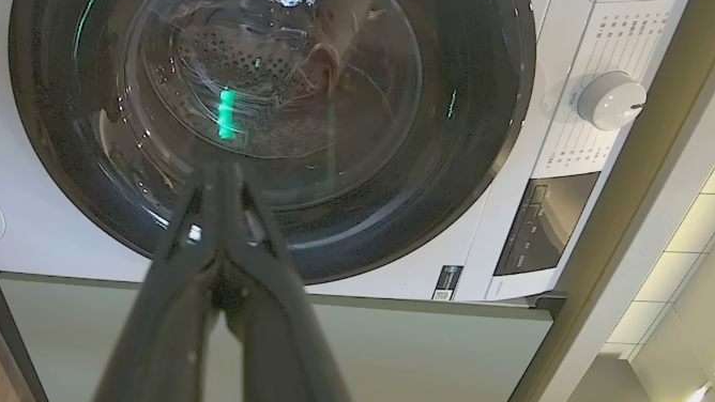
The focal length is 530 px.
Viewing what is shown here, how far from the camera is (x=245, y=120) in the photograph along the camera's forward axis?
0.546m

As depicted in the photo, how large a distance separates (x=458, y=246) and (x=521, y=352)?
0.245 metres

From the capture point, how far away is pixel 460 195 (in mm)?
569

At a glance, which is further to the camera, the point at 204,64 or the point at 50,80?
the point at 204,64

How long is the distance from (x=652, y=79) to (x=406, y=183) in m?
0.238

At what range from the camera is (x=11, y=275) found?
697mm

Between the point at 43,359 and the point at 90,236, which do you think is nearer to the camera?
the point at 90,236

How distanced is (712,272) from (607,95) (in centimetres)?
93.8

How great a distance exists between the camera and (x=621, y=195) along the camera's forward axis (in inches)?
25.40

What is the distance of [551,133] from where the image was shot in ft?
1.833

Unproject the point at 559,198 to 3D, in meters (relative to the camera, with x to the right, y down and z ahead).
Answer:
(0.208, -0.007, 0.621)

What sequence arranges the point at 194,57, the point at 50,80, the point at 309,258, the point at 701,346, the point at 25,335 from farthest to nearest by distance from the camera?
the point at 701,346 → the point at 25,335 → the point at 309,258 → the point at 194,57 → the point at 50,80

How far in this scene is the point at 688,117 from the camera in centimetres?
54.1

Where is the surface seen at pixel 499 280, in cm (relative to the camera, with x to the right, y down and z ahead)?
(16.5, 9.2, 71.1)

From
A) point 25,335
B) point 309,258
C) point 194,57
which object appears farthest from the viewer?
point 25,335

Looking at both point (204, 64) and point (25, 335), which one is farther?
point (25, 335)

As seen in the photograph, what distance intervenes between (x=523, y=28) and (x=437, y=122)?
4.77 inches

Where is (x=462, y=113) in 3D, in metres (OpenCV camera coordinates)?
(0.096, -0.082, 0.514)

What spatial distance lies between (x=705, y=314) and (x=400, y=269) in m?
0.939

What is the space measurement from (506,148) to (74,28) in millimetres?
415

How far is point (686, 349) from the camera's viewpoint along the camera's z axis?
1.393 meters

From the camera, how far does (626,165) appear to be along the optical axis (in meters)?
0.626

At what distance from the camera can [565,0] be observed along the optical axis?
1.524 feet
